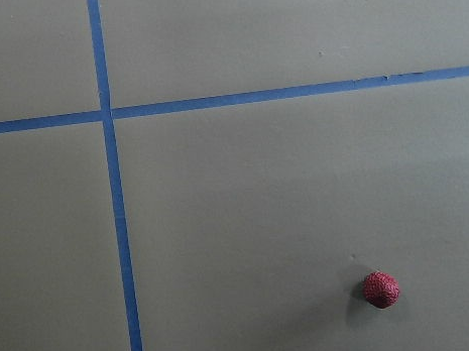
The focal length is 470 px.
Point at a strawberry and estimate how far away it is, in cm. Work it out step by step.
Position in the image: (380, 289)
Edges: (368, 302), (393, 277)
Size in the image = √((393 − 368)² + (302 − 277)²) = 35 px
Real size ≈ 3.0 cm
Distance from the camera = focal length × real size ÷ size in the image = 470 × 3.0 ÷ 35 = 40.3 cm
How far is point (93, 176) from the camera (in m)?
0.419
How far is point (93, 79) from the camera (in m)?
0.425
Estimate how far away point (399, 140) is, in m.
0.441
